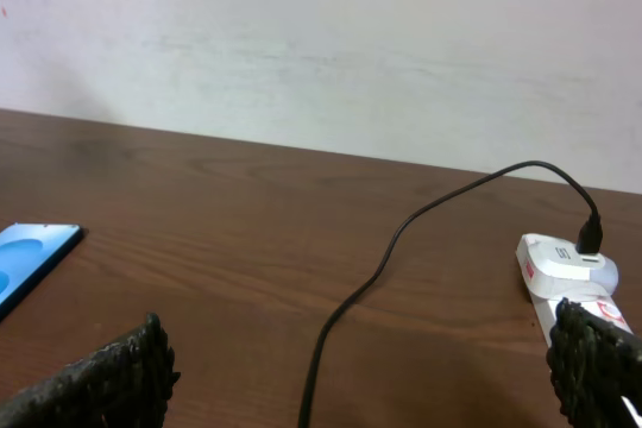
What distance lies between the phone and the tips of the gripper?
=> 39.7 cm
